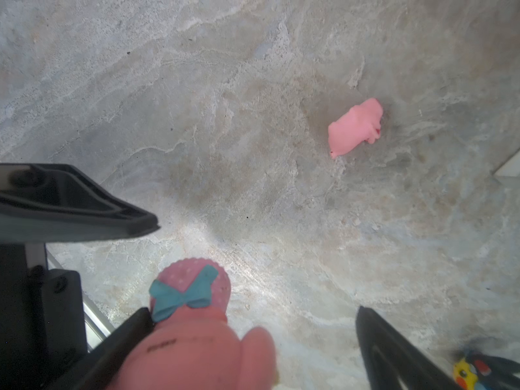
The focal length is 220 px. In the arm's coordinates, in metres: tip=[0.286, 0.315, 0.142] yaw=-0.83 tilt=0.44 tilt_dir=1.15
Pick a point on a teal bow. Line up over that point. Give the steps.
Teal bow: pixel (200, 294)
Spot straight below the gripper: (259, 319)
Error right in the picture ≈ -0.021 m
Error up in the picture ≈ 0.014 m
Picture right, in the arm's axes = (cos(yaw), sin(yaw)) = (cos(-0.83), sin(-0.83)) = (0.675, -0.738)
Picture up, in the arm's axes = (-sin(yaw), cos(yaw)) = (0.738, 0.675)
Move = error right × picture right + error up × picture up = -0.021 × (0.675, -0.738) + 0.014 × (0.738, 0.675) = (-0.004, 0.025) m
Goal = tip + move = (0.286, 0.315) + (-0.004, 0.025) = (0.282, 0.340) m
Length of the move = √((-0.004)² + 0.025²) = 0.025 m
Lined up before the move (within 0.02 m)? 0.025 ≥ 0.02, so no
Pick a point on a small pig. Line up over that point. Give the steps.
Small pig: pixel (356, 127)
Spot straight below the gripper: (259, 319)
Error right in the picture ≈ 0.059 m
Error up in the picture ≈ 0.096 m
Picture right, in the arm's axes = (cos(yaw), sin(yaw)) = (cos(-0.83), sin(-0.83)) = (0.675, -0.738)
Picture up, in the arm's axes = (-sin(yaw), cos(yaw)) = (0.738, 0.675)
Move = error right × picture right + error up × picture up = 0.059 × (0.675, -0.738) + 0.096 × (0.738, 0.675) = (0.111, 0.021) m
Goal = tip + move = (0.286, 0.315) + (0.111, 0.021) = (0.397, 0.336) m
Length of the move = √(0.111² + 0.021²) = 0.113 m
Lined up before the move (within 0.02 m)? 0.113 ≥ 0.02, so no
